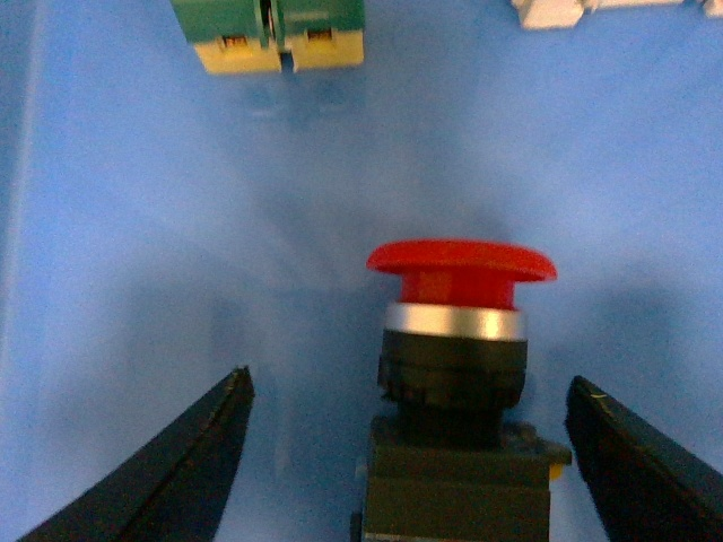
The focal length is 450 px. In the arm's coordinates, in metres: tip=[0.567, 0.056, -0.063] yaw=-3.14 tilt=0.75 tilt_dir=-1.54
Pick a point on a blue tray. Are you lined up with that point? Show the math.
Blue tray: at (148, 225)
Going straight down, the gripper lands at: (400, 372)
Offset right in the picture ≈ -0.066 m
Offset up in the picture ≈ 0.038 m
Picture right, in the arm's axes = (cos(yaw), sin(yaw)) = (cos(-3.14), sin(-3.14)) = (-1.000, -0.002)
Picture up, in the arm's axes = (-sin(yaw), cos(yaw)) = (0.002, -1.000)
Move = offset right · picture right + offset up · picture up = -0.066 · (-1.000, -0.002) + 0.038 · (0.002, -1.000) = (0.066, -0.038) m
Goal = tip + move = (0.567, 0.056) + (0.066, -0.038) = (0.633, 0.018) m
Distance to move = √(0.066² + (-0.038)²) = 0.076 m
Lined up (within 0.02 m)? 0.076 ≥ 0.02, so no
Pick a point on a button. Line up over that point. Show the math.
Button: at (462, 262)
Going straight down, the gripper lands at: (400, 372)
Offset right in the picture ≈ 0.010 m
Offset up in the picture ≈ 0.020 m
Picture right, in the arm's axes = (cos(yaw), sin(yaw)) = (cos(-3.14), sin(-3.14)) = (-1.000, -0.002)
Picture up, in the arm's axes = (-sin(yaw), cos(yaw)) = (0.002, -1.000)
Move = offset right · picture right + offset up · picture up = 0.010 · (-1.000, -0.002) + 0.020 · (0.002, -1.000) = (-0.010, -0.020) m
Goal = tip + move = (0.567, 0.056) + (-0.010, -0.020) = (0.557, 0.036) m
Distance to move = √((-0.010)² + (-0.020)²) = 0.022 m
Lined up to begin with (within 0.02 m)? 0.022 ≥ 0.02, so no
